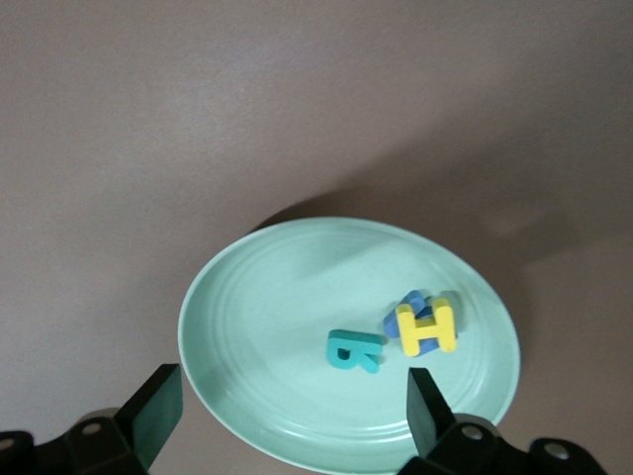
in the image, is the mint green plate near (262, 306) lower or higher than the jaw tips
higher
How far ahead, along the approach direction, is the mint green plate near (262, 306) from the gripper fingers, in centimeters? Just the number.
8.0
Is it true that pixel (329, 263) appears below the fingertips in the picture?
no
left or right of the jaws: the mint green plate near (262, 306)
left
